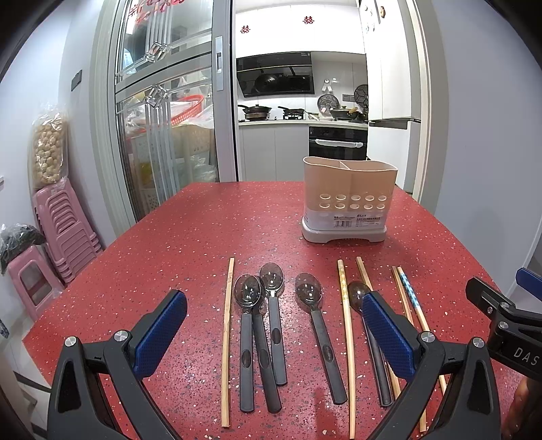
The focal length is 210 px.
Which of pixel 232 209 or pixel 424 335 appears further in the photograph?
pixel 232 209

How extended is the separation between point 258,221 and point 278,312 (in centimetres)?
26.2

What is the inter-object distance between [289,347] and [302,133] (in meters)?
2.043

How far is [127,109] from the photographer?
717 millimetres

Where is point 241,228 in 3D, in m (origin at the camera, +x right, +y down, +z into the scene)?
(-0.068, -0.007, 0.446)

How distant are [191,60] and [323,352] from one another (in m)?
0.940

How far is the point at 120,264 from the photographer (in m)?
0.331

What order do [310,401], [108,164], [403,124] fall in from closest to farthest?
1. [310,401]
2. [403,124]
3. [108,164]

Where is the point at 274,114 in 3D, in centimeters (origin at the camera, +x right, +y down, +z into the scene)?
(1.1, -133.0, 211.0)

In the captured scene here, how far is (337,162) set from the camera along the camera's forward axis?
382mm

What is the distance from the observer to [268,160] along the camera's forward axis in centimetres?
213.3

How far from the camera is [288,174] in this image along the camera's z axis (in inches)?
84.99

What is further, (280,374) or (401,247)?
(401,247)

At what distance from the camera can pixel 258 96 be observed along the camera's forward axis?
7.199 ft

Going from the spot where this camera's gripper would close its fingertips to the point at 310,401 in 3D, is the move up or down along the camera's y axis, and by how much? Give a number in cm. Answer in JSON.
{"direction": "down", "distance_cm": 12.6}

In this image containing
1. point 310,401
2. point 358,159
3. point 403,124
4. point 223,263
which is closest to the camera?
point 310,401

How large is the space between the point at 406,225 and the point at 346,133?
1.704 meters

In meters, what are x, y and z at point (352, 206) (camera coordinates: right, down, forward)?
(0.138, -0.043, 0.348)

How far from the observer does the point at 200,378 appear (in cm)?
16.8

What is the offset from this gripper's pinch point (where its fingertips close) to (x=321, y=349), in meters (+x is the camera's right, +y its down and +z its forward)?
(0.053, 0.093, 0.066)

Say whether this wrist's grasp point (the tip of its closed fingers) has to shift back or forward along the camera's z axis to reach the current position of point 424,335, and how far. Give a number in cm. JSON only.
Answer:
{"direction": "back", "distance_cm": 7.0}

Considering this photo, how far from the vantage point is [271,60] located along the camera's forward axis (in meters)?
1.733

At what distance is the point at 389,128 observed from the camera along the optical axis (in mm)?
809

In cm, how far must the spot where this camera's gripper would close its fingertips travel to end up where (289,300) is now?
15.1

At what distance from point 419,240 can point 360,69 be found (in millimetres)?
2429

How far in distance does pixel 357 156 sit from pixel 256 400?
7.000 ft

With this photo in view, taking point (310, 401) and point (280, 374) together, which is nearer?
point (310, 401)
